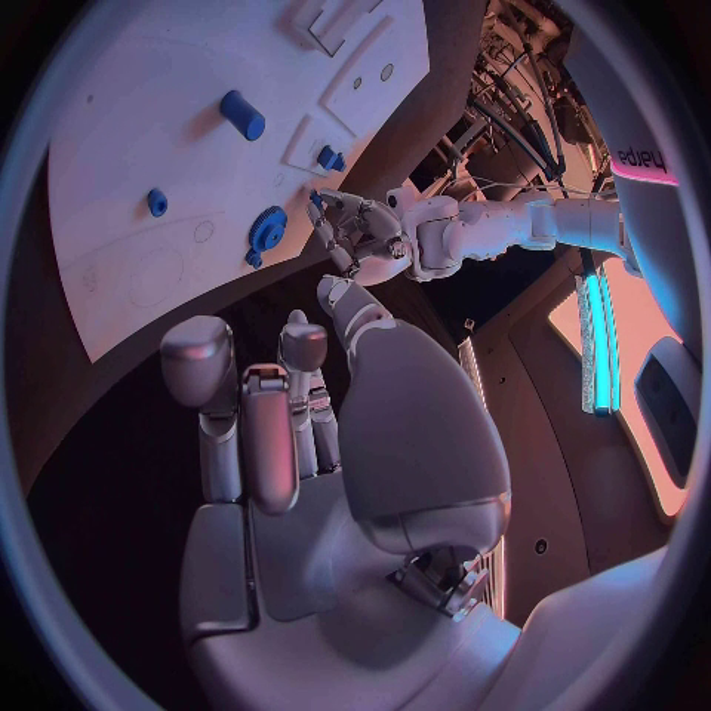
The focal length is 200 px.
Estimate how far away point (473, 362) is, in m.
2.467
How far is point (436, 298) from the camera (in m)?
2.783
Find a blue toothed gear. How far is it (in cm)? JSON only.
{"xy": [267, 230], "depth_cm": 24.2}
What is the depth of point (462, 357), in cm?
267.6
